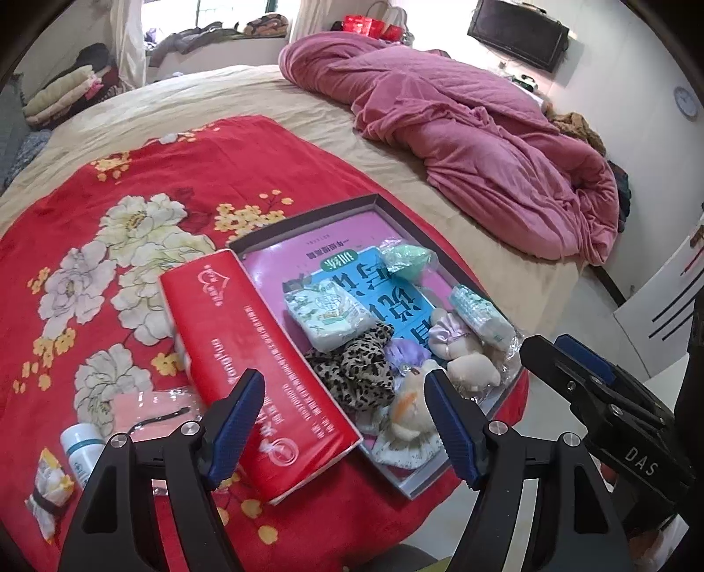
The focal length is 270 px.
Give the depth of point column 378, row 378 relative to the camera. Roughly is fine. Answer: 19 centimeters
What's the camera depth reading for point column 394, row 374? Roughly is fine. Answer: 22 centimeters
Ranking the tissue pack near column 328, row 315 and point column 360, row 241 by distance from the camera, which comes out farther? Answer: point column 360, row 241
